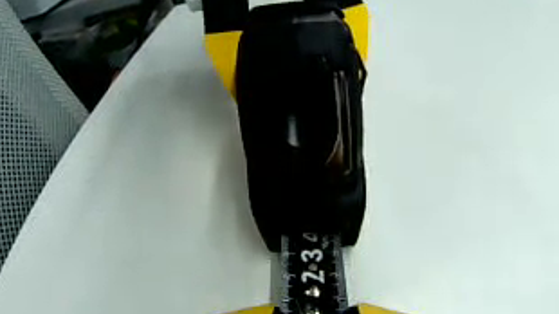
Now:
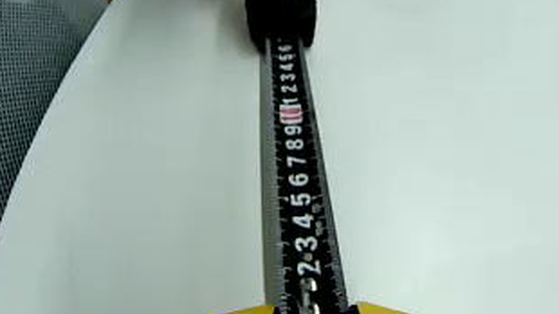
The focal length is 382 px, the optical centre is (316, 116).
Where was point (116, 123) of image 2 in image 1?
out of view
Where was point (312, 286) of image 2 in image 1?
moved
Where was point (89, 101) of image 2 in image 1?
[36, 285]
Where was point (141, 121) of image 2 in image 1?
out of view
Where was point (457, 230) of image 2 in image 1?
out of view
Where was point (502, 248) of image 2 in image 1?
out of view
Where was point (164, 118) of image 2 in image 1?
out of view
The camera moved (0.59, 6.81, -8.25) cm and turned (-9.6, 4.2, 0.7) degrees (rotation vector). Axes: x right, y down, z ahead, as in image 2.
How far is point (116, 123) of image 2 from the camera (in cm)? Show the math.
Same point in image 1: out of view, so can't triangulate
Depth by eye ≈ 19.9 cm
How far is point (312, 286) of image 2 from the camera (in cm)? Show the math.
Same point in image 1: it moved, so can't triangulate
Depth by eye ≈ 12.0 cm
